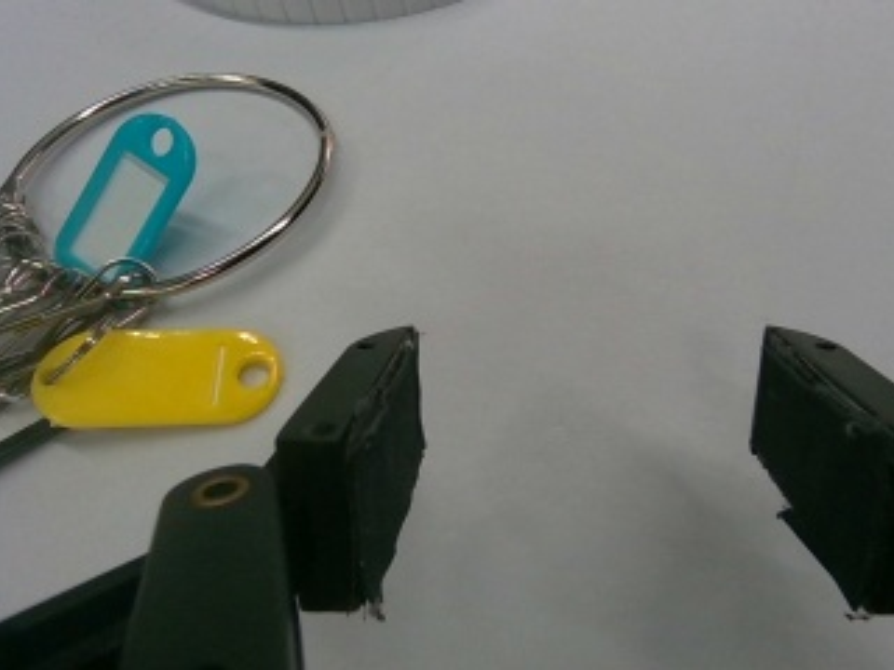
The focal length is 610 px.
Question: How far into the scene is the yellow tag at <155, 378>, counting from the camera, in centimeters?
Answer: Estimated at 12.9 cm.

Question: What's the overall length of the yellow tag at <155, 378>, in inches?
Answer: About 2.0 in.

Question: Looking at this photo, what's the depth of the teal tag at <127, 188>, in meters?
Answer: I'd say 0.146 m.

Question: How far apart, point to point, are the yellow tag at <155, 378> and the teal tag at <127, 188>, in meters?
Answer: Close to 0.051 m.

